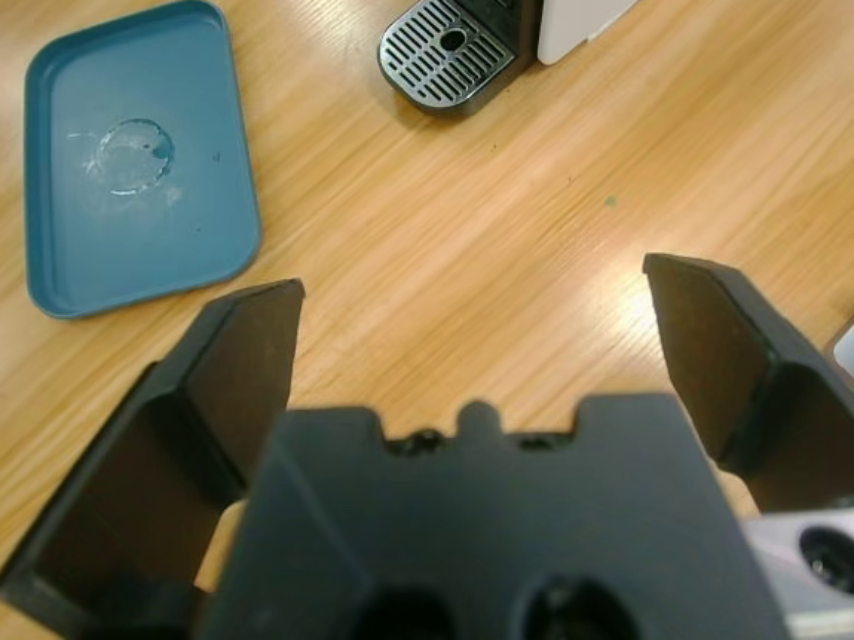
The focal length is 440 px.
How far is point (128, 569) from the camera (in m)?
0.062
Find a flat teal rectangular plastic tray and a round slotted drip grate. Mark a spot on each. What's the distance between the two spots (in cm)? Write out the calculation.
Flat teal rectangular plastic tray: at (135, 159), depth ≈ 33.1 cm
Round slotted drip grate: at (449, 45), depth ≈ 31.2 cm
Difference across the image ≈ 24.9 cm
Depth difference = 33.1 - 31.2 = 1.9 cm
Total distance = √(difference across the image² + depth difference²) = √(24.9² + 1.9²) = 25.0 cm
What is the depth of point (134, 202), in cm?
32.5
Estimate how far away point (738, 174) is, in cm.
31.2
